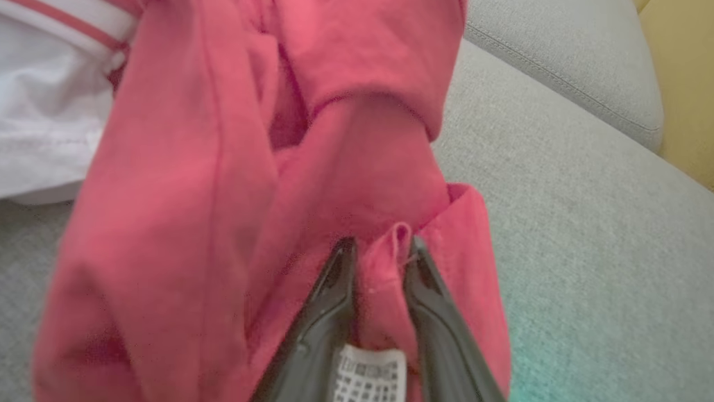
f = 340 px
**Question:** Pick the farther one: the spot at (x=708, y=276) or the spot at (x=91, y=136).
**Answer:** spot at (x=708, y=276)

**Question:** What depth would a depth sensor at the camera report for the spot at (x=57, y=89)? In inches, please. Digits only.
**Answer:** 4.1

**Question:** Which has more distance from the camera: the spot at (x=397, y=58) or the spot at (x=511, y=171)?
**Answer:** spot at (x=511, y=171)

